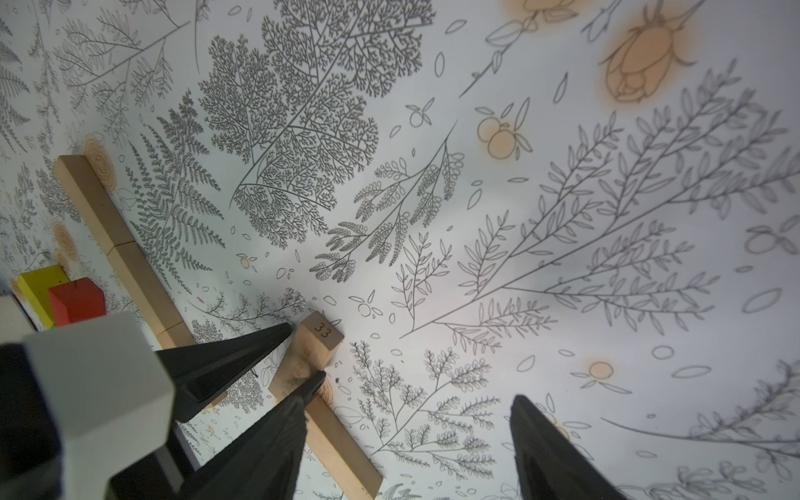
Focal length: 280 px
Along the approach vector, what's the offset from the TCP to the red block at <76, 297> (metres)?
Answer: 0.173
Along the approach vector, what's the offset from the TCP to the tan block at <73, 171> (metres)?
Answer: 0.162
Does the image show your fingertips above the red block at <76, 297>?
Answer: no
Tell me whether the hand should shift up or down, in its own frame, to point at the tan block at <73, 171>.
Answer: up
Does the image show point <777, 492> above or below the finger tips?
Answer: below
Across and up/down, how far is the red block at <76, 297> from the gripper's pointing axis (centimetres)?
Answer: 34.1 left, 8.1 down
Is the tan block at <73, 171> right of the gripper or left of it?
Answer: left
